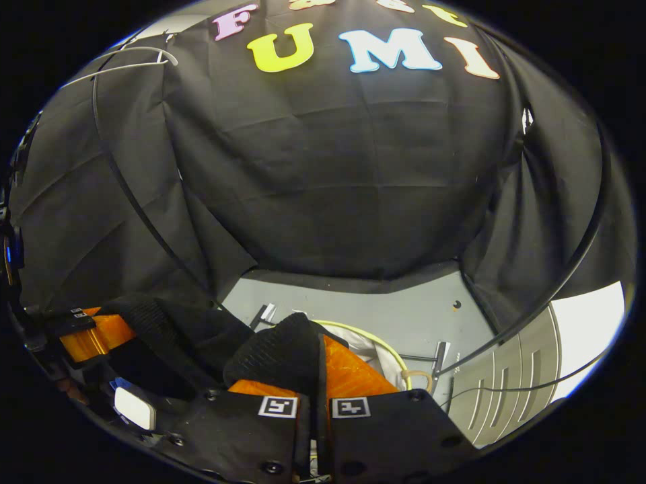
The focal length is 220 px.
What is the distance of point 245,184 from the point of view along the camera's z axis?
0.832 metres

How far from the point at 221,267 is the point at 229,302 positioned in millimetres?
230

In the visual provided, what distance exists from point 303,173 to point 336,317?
75.0 centimetres

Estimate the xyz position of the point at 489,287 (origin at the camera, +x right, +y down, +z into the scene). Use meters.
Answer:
(0.854, 0.254, 0.843)

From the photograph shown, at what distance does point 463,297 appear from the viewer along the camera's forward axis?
36.16 inches

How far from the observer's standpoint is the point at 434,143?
62.3 cm

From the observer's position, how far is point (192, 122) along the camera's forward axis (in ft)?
2.081

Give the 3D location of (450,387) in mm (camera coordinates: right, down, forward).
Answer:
(506, 633, 543)

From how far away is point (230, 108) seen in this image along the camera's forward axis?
60.1 centimetres

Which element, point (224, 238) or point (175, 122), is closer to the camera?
point (175, 122)

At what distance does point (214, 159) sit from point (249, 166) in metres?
0.167

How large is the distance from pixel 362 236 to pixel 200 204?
2.565 ft

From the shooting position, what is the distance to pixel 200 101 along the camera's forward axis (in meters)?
0.569

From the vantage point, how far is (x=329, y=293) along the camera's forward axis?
3.626ft

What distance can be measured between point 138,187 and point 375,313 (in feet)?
4.022

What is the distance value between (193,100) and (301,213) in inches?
29.19

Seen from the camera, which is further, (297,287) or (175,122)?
(297,287)

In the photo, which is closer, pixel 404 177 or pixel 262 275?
pixel 404 177

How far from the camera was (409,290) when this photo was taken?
1.042 metres

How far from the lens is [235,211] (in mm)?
935

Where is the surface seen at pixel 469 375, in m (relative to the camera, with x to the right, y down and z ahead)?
(0.563, 0.564, 0.523)
